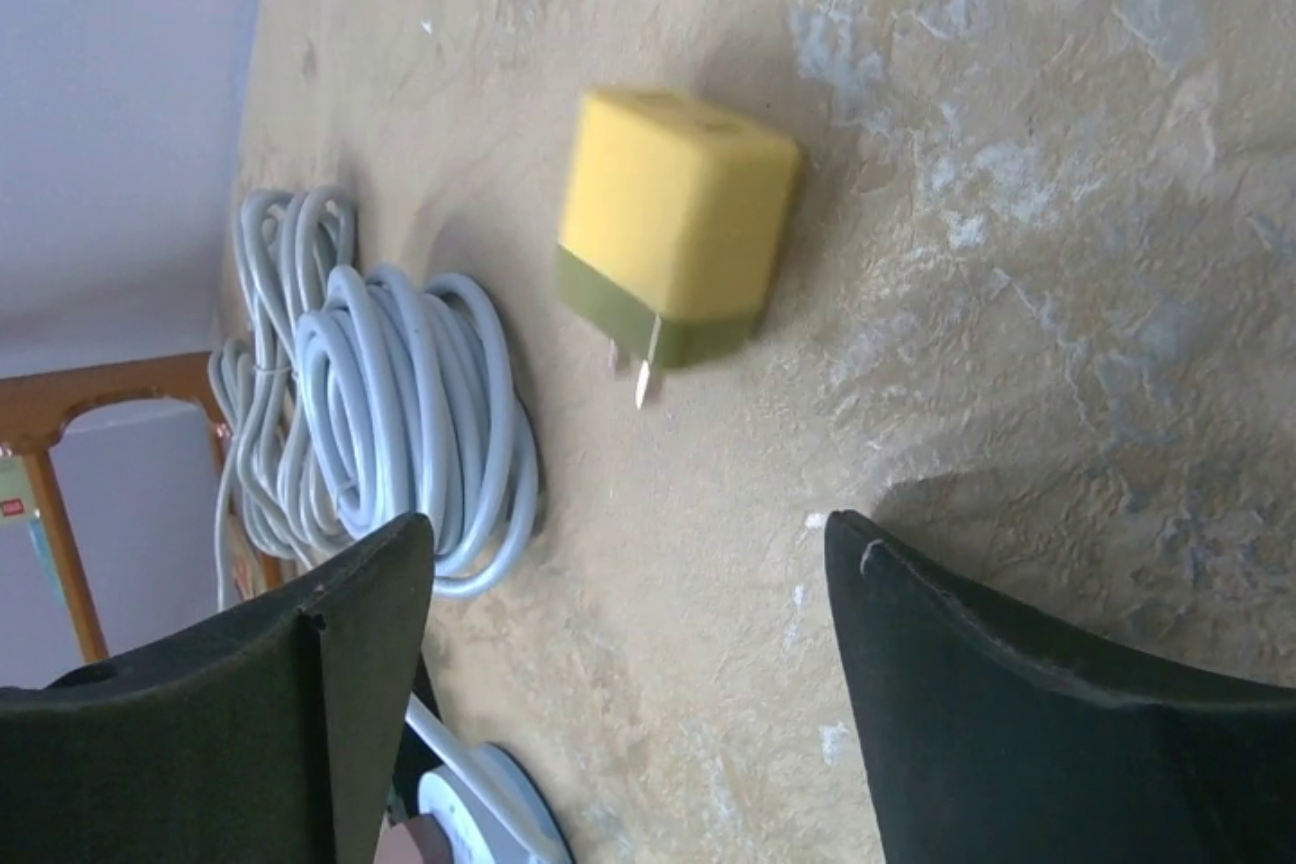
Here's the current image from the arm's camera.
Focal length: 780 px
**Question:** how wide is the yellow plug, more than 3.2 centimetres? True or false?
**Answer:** true

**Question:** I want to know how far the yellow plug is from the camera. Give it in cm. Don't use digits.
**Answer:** thirteen centimetres

